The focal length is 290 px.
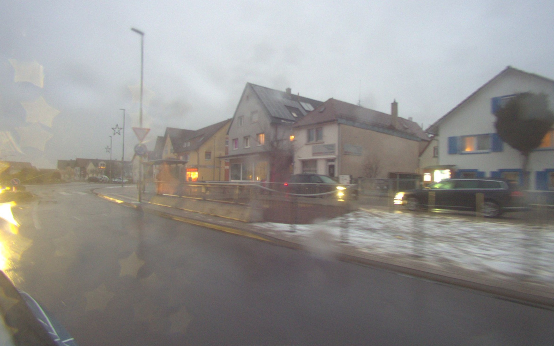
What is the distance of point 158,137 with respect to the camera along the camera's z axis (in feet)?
47.4

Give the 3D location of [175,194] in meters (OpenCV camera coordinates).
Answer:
(-4.22, 0.95, 12.42)

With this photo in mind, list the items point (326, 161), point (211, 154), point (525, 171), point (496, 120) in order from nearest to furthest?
1. point (525, 171)
2. point (496, 120)
3. point (326, 161)
4. point (211, 154)

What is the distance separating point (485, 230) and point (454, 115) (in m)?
14.4

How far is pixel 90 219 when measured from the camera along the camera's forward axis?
9712 millimetres

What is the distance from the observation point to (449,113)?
1932cm

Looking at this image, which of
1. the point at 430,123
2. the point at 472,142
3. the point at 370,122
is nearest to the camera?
the point at 472,142

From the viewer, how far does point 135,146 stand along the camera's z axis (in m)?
14.1

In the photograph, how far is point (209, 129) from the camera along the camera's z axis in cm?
5889

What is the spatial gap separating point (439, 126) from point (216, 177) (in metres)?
39.2

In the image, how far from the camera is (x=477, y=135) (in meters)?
18.5

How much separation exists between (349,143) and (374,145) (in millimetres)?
3821

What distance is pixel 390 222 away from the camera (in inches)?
366

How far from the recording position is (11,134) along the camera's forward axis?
1716cm

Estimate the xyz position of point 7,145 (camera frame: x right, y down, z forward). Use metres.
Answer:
(-15.86, -1.53, 17.22)

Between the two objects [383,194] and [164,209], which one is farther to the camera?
[383,194]

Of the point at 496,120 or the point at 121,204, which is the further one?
the point at 496,120

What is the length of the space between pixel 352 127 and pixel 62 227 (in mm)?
22655

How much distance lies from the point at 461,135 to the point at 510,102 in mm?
4078

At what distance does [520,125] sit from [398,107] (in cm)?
1798

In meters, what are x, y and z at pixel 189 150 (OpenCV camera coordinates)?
(-15.46, -3.92, 53.19)

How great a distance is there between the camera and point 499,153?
17429 mm

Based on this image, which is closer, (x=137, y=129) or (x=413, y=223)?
(x=413, y=223)
